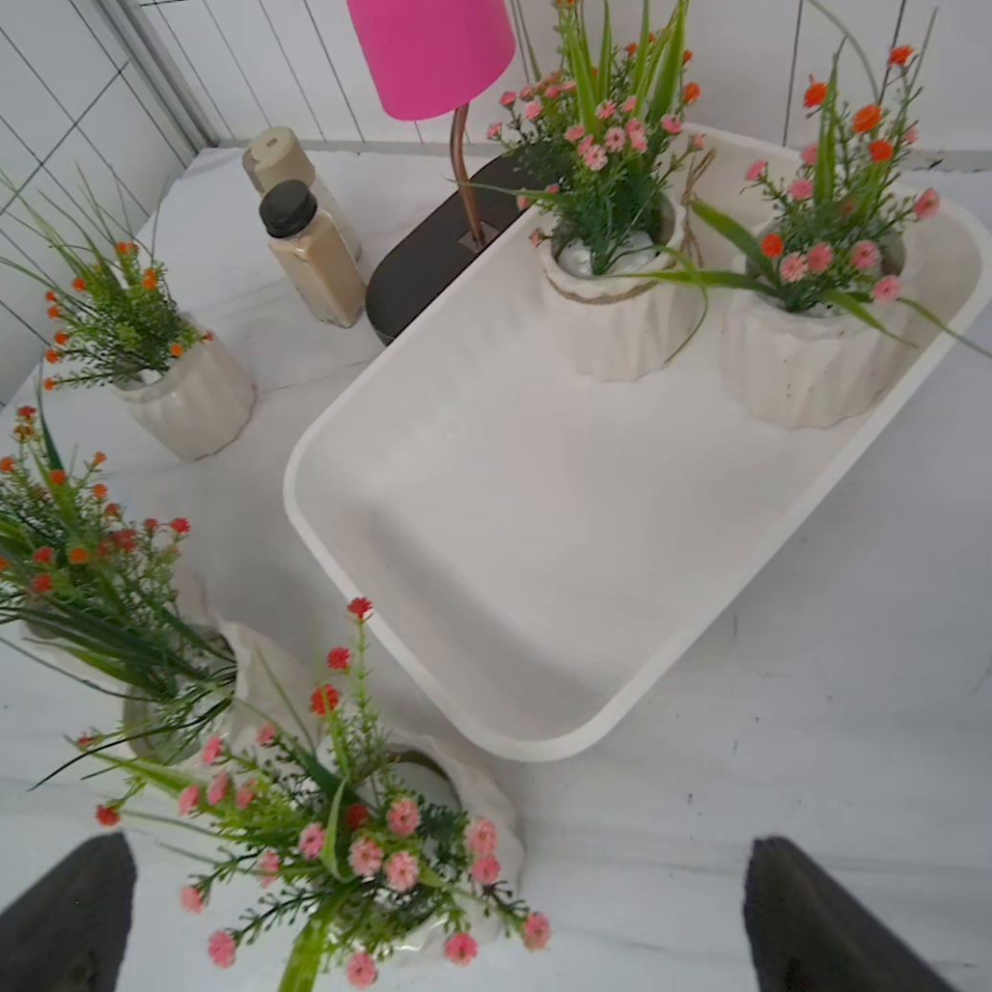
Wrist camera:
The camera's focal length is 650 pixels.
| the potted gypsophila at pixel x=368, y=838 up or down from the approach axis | Down |
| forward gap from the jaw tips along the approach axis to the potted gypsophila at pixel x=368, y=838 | 7.9cm |
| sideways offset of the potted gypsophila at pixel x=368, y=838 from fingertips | Left 2.3cm |
